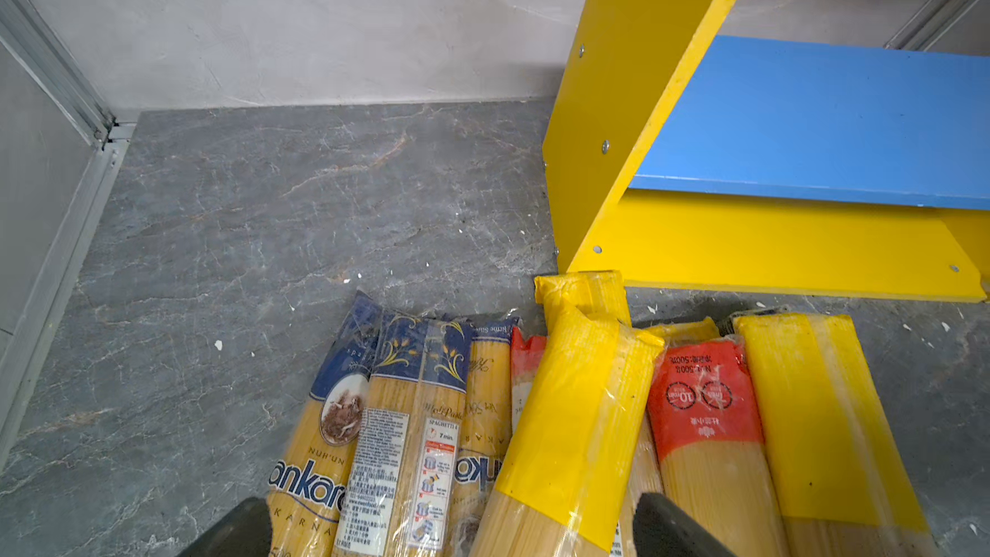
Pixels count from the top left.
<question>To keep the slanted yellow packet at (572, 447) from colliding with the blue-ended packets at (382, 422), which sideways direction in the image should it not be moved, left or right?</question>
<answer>Left.</answer>
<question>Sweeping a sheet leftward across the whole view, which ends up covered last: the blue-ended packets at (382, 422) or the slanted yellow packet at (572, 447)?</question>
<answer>The blue-ended packets.</answer>
